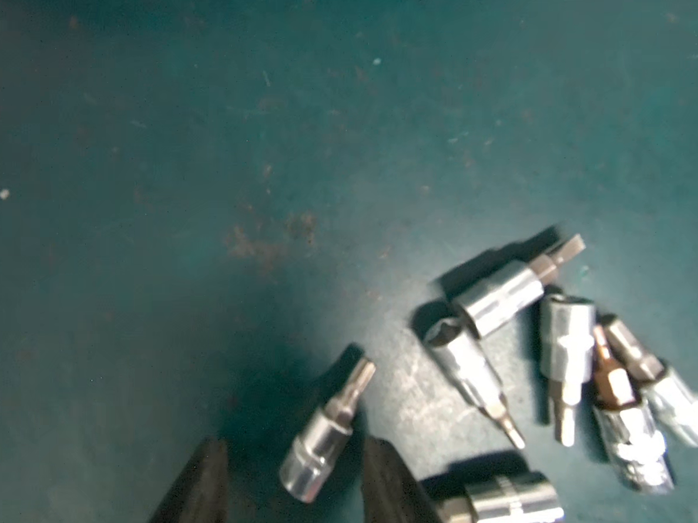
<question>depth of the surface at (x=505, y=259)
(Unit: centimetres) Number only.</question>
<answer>10.3</answer>
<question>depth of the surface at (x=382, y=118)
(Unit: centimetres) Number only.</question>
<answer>9.4</answer>
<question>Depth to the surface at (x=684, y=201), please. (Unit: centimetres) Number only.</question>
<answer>10.8</answer>
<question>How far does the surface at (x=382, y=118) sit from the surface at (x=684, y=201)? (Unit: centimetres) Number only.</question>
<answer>7.7</answer>
